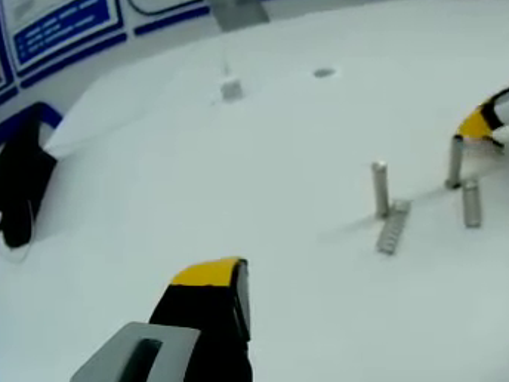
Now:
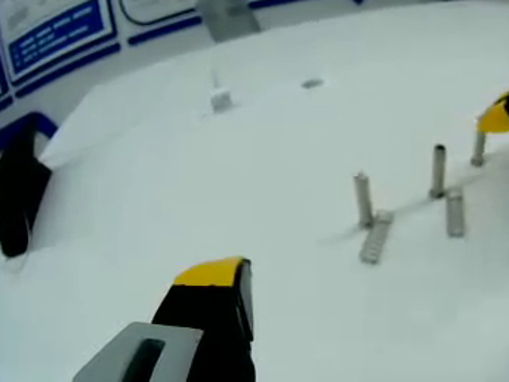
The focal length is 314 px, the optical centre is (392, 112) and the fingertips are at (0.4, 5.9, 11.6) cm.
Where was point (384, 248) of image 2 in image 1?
[400, 238]
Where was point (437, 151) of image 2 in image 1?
[454, 141]
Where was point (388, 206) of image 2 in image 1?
[404, 196]
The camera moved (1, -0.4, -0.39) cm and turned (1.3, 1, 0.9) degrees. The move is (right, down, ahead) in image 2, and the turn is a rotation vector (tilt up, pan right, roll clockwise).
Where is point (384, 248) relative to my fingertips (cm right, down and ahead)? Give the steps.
Same point in image 1: (400, 238)
Lens distortion: small
Corrected for the turn = (400, 238) rotated by (-1.3, -1, -0.9) degrees = (397, 246)
Parallax in x = 397 − 384 = 13 px
Pixels from centre = 397 − 392 = 5 px
Depth = (focal length × move right − pixels from centre × move ahead) / parallax = (314 × 1 − 5 × (-0.39)) / 13 = (314 − (-1.95)) / 13 = 315.95 / 13 = 24.3 cm
Right of the camera ≈ -0.6 cm
Down from the camera ≈ 11.2 cm
From the fingertips = (right, down, depth) − fingertips = (-0.6, 11.2, 24.3) − (0.4, 5.9, 11.6) = (-1.0, 5.3, 12.7) cm
Between the fingers? no
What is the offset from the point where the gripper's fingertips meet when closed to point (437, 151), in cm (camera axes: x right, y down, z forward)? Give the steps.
Same point in image 1: (454, 141)
Lens distortion: too large to triangulate
Depth by eye ≈ 27.8 cm
Right of the camera = (x − centre x) × depth / focal length = (437 − 392) × 27.8 / 314 = 4.0 cm
Down from the camera = (y − centre y) × depth / focal length = (151 − 112) × 27.8 / 314 = 3.5 cm
From the fingertips = (right, down, depth) − fingertips = (4.0, 3.5, 27.8) − (0.4, 5.9, 11.6) = (3.6, -2.4, 16.2) cm
Between the fingers? no
